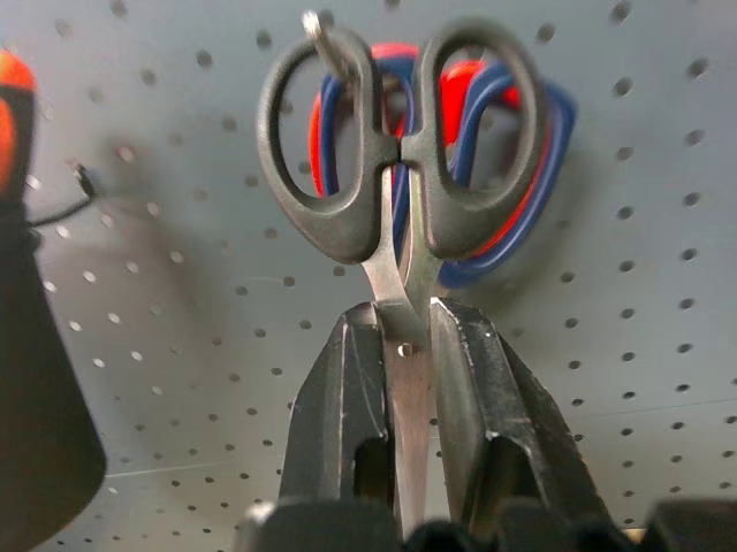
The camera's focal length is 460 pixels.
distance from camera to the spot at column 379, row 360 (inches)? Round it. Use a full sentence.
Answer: The spot at column 379, row 360 sits 3 inches from the camera.
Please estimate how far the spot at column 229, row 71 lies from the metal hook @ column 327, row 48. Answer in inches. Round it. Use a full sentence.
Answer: In the real scene, the spot at column 229, row 71 and the metal hook @ column 327, row 48 are separated by 4 inches, point to point.
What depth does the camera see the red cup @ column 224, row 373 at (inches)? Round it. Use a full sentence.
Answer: I can't spot any red cup.
